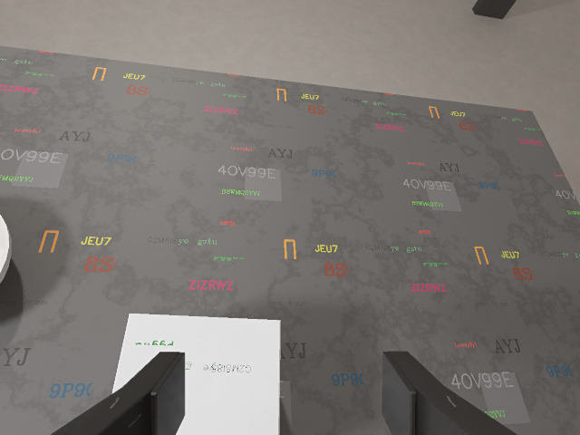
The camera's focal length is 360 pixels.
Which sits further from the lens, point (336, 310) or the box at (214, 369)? Point (336, 310).
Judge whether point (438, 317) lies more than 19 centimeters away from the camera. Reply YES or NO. YES.
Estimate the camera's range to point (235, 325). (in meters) 0.231 meters.
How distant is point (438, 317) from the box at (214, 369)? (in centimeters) 24.4 centimeters.
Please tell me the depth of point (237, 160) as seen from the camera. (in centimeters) 40.9 centimeters.
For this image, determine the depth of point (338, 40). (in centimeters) 206.5 centimeters.
